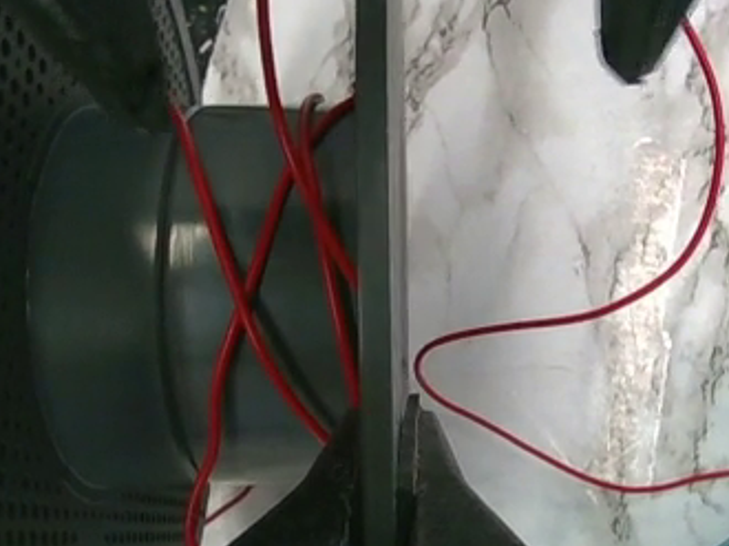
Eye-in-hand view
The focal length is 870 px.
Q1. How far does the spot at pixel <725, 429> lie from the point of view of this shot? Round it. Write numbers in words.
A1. ten inches

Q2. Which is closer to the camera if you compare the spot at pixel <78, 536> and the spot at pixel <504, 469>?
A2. the spot at pixel <78, 536>

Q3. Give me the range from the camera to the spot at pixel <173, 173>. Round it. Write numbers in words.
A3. six inches

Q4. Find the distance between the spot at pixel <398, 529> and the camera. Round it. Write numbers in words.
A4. four inches

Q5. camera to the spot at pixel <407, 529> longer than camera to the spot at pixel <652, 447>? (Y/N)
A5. N

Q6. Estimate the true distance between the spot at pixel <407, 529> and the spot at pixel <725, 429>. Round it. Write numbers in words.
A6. eight inches

